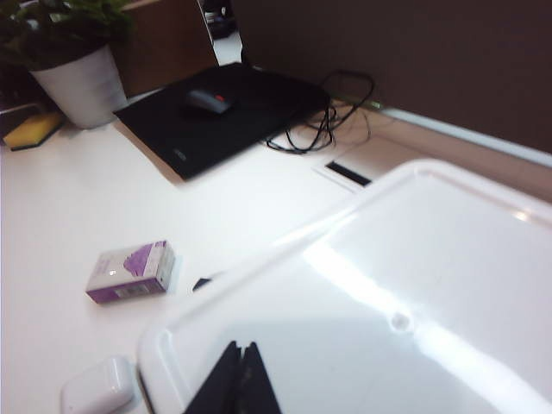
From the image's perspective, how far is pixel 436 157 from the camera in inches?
18.83

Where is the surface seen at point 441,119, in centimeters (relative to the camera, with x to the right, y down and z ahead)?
(20.2, -10.8, 49.6)

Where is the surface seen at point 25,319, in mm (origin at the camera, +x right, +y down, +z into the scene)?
(-268, 120, 413)

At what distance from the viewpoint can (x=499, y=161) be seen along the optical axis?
44.5 cm

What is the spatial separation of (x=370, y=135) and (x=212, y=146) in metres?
0.23

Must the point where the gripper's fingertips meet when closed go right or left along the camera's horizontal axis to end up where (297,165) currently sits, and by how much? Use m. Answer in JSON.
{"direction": "right", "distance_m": 0.031}

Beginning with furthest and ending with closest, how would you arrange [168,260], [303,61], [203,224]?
[303,61] → [203,224] → [168,260]

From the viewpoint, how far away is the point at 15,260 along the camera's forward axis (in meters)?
0.50

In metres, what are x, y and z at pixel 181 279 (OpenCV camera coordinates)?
(-0.103, 0.077, 0.407)

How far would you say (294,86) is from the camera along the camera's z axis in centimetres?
69.7

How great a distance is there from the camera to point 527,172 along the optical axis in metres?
0.42

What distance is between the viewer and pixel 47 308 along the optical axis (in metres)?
0.42

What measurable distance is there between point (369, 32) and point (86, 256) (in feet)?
1.49

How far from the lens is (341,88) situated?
623 millimetres

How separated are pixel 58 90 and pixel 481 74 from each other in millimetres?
733

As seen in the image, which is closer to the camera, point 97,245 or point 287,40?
point 97,245

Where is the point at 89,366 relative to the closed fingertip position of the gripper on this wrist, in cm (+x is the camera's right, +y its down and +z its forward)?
(-16.0, 10.5, 25.2)

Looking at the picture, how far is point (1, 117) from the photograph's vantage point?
82.8cm

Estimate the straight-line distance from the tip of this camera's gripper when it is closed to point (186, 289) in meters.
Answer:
0.32

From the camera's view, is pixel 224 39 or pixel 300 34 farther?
pixel 224 39

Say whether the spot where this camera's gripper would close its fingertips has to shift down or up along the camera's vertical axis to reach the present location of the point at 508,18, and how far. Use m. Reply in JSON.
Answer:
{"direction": "up", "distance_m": 0.209}

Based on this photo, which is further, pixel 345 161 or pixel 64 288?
pixel 345 161

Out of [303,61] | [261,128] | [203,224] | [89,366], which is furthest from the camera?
[303,61]

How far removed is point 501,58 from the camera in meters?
0.39

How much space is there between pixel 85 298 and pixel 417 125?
0.47m

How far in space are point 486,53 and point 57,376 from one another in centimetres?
50.8

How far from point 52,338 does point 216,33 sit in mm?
1015
